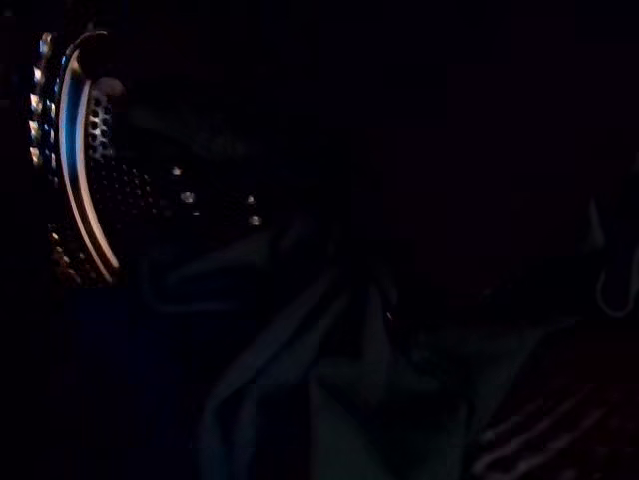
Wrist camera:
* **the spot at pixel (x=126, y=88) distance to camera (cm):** 10
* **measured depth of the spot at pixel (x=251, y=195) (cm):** 11
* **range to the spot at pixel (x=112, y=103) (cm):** 11
